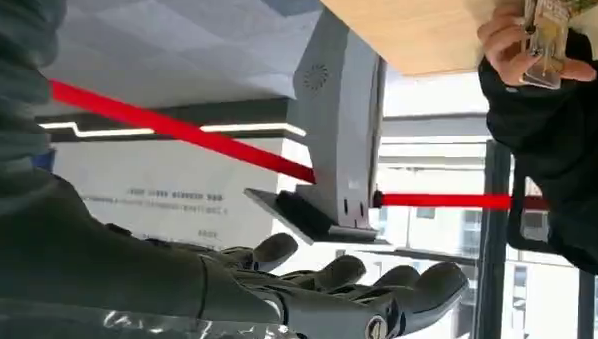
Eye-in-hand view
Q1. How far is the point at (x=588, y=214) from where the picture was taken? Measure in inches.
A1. 27.9 inches

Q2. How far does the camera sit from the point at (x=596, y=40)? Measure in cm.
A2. 49.2 centimetres

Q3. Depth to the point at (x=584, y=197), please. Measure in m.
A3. 0.700 metres

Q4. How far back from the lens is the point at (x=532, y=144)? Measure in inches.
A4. 26.1 inches

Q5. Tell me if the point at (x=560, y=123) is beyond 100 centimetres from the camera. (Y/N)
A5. N

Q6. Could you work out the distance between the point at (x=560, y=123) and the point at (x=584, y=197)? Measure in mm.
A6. 161 millimetres

